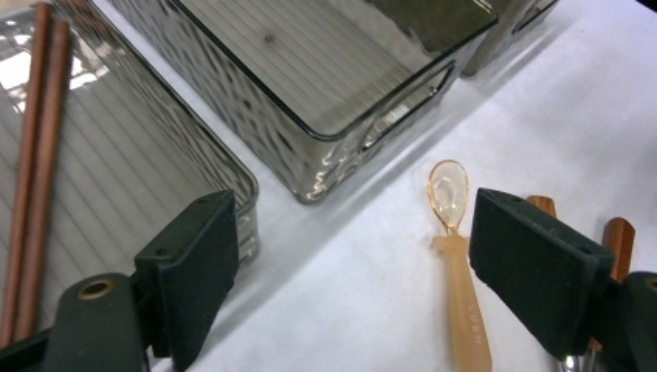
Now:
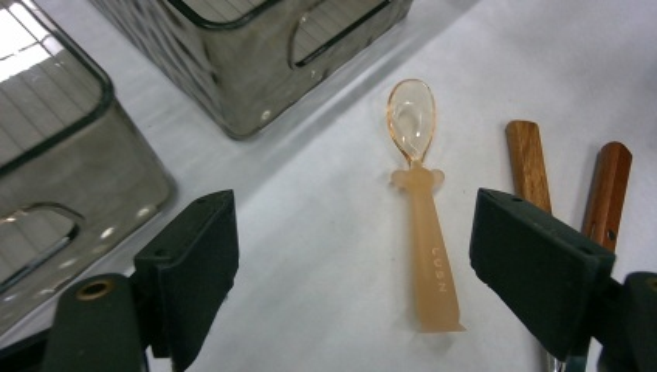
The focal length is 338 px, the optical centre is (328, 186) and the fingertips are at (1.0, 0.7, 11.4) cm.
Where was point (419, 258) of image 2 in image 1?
[456, 312]
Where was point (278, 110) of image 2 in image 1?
[340, 181]
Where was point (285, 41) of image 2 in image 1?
[361, 137]
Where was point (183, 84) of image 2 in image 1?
[266, 157]
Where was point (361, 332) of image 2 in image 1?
out of view
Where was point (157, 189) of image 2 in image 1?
[250, 247]
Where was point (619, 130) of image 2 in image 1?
[622, 206]
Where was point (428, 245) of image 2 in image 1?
[464, 302]
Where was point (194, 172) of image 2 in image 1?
[271, 230]
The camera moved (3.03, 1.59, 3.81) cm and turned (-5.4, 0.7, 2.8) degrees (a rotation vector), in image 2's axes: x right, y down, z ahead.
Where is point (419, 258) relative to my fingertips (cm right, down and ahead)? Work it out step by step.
Match in image 1: (456, 312)
Lens distortion: small
With the camera's turn undone = (456, 312) rotated by (5.4, -0.7, -2.8) degrees = (453, 270)
Disparity in x = 453 - 419 = 34 px
Pixels from centre = 453 - 328 = 125 px
Depth = (focal length · move right - pixels from centre · move ahead) / disparity = (338 · 3.03 - 125 · 3.81) / 34 = (1024.14 - 476.25) / 34 = 547.89 / 34 = 16.1 cm
Right of the camera = (x - centre x) · depth / focal length = (419 - 328) · 16.1 / 338 = 4.3 cm
Down from the camera = (y - centre y) · depth / focal length = (258 - 186) · 16.1 / 338 = 3.4 cm
From the fingertips = (right, down, depth) - fingertips = (4.3, 3.4, 16.1) - (1.0, 0.7, 11.4) = (3.3, 2.7, 4.7) cm
Is that point where the fingertips would close? no
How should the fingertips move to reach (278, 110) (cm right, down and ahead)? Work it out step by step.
Match in image 1: (340, 181)
Lens distortion: small
With the camera's turn undone = (340, 181) rotated by (5.4, -0.7, -2.8) degrees = (335, 149)
Disparity in x = 335 - 278 = 57 px
Pixels from centre = 335 - 328 = 7 px
Depth = (focal length · move right - pixels from centre · move ahead) / disparity = (338 · 3.03 - 7 · 3.81) / 57 = (1024.14 - 26.67) / 57 = 997.47 / 57 = 17.5 cm
Right of the camera = (x - centre x) · depth / focal length = (278 - 328) · 17.5 / 338 = -2.6 cm
Down from the camera = (y - centre y) · depth / focal length = (110 - 186) · 17.5 / 338 = -3.9 cm
From the fingertips = (right, down, depth) - fingertips = (-2.6, -3.9, 17.5) - (1.0, 0.7, 11.4) = (-3.6, -4.6, 6.1) cm
Is that point where the fingertips would close? no
